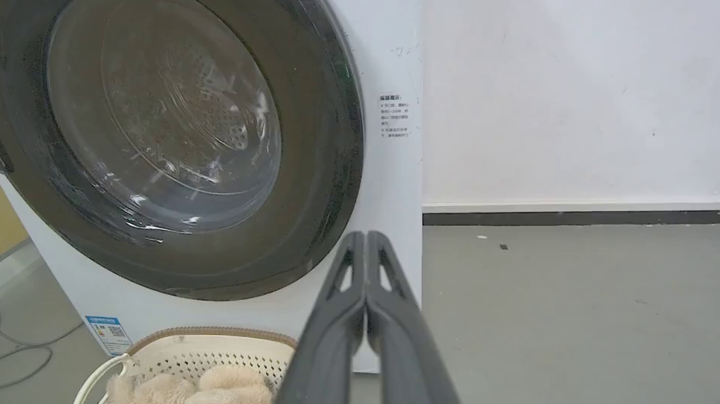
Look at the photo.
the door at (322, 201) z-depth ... 424mm
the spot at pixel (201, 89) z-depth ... 469mm
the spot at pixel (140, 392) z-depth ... 514mm
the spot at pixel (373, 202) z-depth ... 460mm
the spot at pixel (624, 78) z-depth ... 820mm
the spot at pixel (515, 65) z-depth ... 836mm
